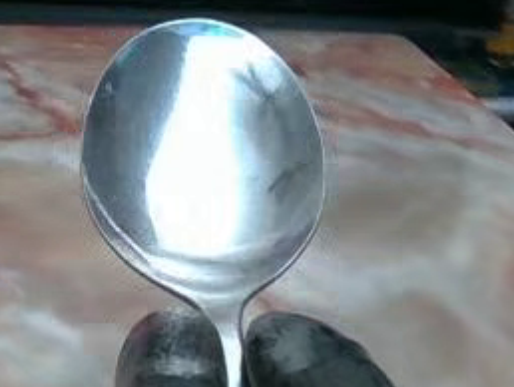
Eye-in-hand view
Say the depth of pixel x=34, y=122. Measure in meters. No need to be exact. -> Approx. 0.51 m
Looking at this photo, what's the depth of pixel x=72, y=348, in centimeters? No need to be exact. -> Approx. 28 cm
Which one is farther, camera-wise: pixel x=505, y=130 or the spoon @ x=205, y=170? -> Pixel x=505, y=130
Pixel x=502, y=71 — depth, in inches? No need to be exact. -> Approx. 47 in
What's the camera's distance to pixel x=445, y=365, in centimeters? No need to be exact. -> Approx. 29 cm
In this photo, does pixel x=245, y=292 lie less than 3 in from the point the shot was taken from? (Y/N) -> N
